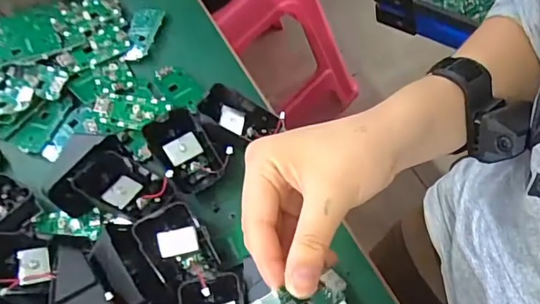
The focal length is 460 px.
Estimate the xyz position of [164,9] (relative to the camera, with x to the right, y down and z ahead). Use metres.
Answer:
(-0.099, -0.141, 0.521)

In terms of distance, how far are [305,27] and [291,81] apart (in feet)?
1.395

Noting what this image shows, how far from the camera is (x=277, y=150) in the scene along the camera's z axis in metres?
0.265

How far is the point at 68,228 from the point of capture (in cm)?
43.2

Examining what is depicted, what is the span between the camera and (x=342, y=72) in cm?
119.2

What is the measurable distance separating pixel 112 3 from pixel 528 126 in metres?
0.431

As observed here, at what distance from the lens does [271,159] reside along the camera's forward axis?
26.1 cm

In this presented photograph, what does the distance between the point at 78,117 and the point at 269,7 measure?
0.529 m

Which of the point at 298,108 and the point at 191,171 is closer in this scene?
the point at 191,171

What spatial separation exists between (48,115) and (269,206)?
0.313 meters

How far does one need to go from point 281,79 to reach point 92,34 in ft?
3.078

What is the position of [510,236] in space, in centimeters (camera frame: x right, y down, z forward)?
(19.9, 6.9, 35.0)

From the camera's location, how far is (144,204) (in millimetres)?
411

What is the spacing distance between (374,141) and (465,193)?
0.760 ft

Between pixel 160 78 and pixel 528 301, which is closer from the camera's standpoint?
pixel 528 301

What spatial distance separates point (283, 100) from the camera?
145.9 cm

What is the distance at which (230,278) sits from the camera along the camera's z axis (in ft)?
1.155

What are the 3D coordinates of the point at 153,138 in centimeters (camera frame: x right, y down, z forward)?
(-9.3, -0.9, 42.4)

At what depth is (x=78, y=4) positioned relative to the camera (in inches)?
21.17

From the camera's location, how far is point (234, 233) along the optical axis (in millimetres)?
401

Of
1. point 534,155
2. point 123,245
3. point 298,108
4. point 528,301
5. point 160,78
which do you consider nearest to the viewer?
point 534,155

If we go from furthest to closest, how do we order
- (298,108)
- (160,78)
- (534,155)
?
1. (298,108)
2. (160,78)
3. (534,155)

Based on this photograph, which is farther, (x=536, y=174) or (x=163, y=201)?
(x=163, y=201)
